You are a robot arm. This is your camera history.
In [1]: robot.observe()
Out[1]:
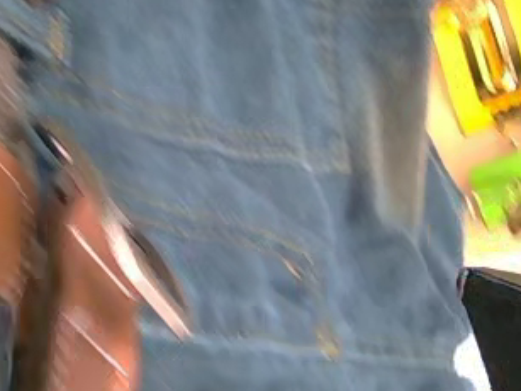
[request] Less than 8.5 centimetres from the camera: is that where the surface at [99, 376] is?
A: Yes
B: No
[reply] B
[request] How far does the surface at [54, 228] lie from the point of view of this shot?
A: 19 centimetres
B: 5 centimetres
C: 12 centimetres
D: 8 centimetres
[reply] C
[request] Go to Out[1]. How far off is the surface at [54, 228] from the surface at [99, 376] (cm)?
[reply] 3 centimetres
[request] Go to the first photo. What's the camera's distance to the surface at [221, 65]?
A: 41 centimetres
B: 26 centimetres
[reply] B
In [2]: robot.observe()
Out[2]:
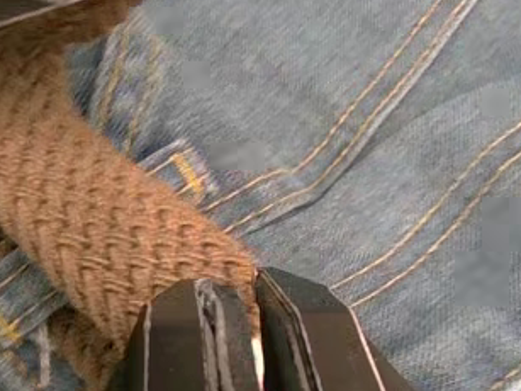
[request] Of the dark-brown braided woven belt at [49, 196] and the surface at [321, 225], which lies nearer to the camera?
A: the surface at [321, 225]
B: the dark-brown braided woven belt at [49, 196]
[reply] B
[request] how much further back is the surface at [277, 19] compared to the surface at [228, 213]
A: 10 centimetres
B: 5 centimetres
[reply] B
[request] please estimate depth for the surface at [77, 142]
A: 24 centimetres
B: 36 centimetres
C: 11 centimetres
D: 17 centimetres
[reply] C
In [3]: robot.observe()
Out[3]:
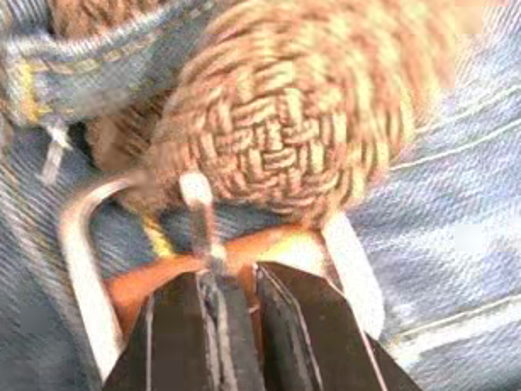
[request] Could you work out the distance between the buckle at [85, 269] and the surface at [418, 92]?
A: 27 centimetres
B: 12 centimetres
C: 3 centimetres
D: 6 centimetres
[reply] D
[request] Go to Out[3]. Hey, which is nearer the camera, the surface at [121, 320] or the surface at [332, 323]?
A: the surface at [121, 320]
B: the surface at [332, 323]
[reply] B
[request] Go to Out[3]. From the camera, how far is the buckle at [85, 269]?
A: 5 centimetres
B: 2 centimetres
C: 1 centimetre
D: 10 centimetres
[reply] D
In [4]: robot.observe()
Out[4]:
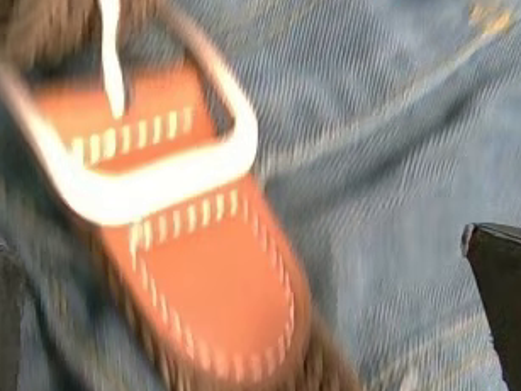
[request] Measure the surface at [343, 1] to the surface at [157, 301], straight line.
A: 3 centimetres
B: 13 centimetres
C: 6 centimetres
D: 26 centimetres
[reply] B
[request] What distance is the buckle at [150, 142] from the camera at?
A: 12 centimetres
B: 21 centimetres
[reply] A
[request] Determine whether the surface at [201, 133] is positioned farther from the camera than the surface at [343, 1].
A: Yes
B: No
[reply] B
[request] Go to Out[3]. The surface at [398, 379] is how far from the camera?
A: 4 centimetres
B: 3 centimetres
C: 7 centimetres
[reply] C
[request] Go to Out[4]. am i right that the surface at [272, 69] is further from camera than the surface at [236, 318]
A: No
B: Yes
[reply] B
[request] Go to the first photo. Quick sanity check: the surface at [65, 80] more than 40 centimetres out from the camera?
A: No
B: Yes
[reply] A
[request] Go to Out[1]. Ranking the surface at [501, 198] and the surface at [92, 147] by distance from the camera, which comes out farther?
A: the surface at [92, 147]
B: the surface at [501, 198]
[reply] B
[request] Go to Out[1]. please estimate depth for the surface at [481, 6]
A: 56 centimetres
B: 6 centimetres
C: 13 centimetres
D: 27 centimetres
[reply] A
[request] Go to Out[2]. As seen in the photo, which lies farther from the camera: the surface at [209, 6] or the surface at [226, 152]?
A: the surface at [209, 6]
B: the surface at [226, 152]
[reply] A
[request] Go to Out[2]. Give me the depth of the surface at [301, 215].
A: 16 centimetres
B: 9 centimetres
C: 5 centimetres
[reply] A
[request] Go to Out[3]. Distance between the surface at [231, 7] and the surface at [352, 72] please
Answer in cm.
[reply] 2 centimetres
